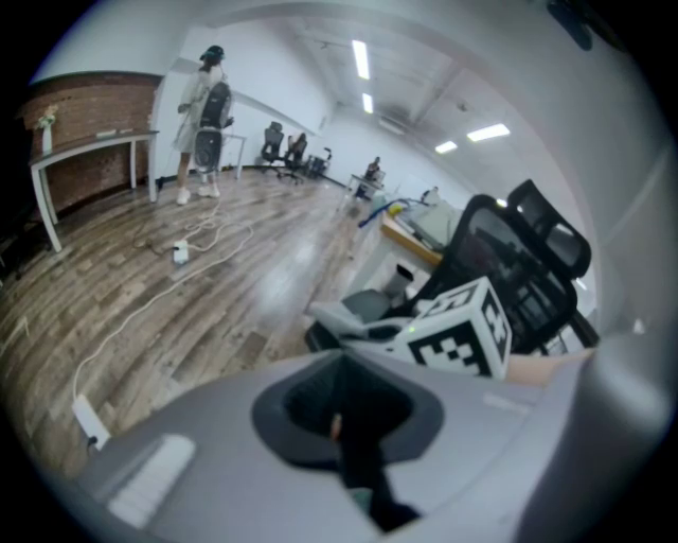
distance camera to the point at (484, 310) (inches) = 3.4
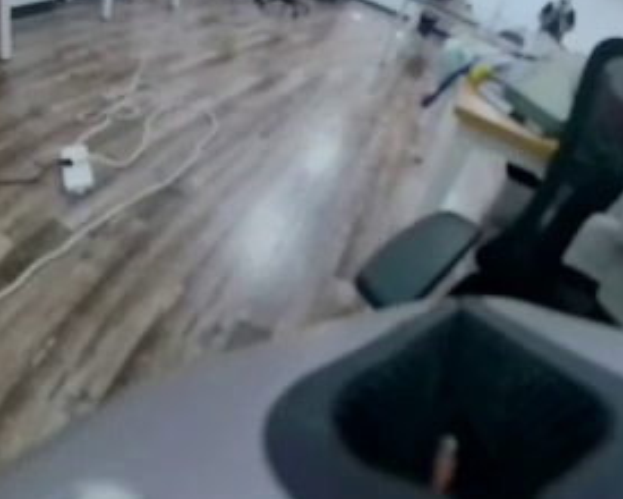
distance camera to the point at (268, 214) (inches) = 52.8
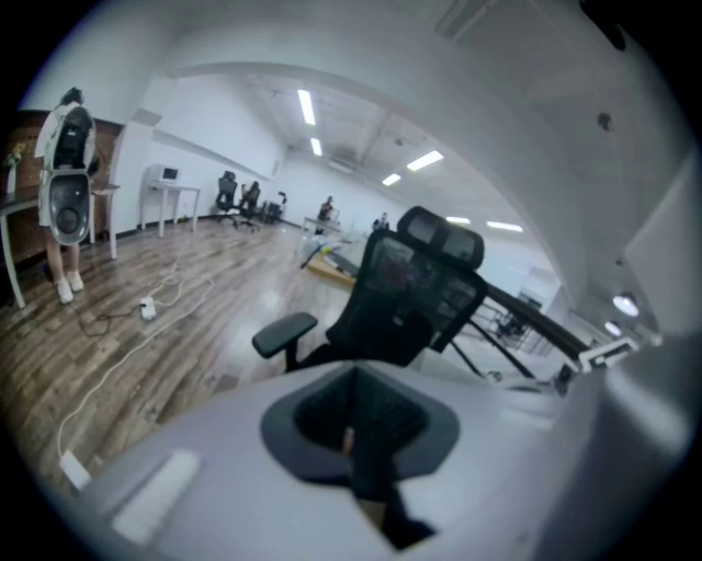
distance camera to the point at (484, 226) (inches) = 178.5
